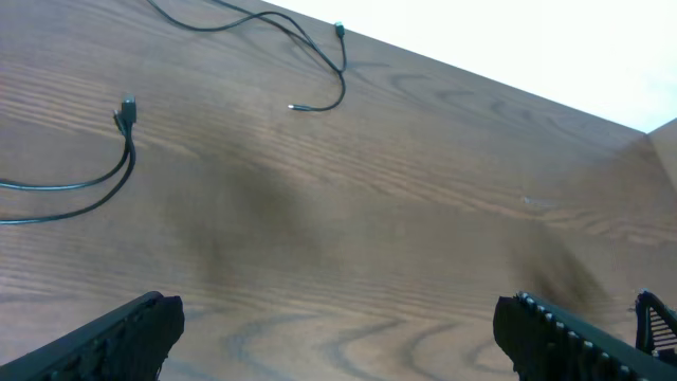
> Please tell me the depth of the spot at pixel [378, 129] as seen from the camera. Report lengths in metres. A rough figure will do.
Looks like 0.57 metres.
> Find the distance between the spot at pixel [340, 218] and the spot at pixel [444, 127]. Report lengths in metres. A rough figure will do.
Best guess: 0.30 metres.
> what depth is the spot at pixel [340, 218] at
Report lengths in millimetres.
473 millimetres or so.
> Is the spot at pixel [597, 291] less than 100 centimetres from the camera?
yes
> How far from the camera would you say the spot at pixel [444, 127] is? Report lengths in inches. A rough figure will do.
Somewhere near 25 inches.
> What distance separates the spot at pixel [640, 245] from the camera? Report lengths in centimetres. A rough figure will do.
Estimated at 69 centimetres.
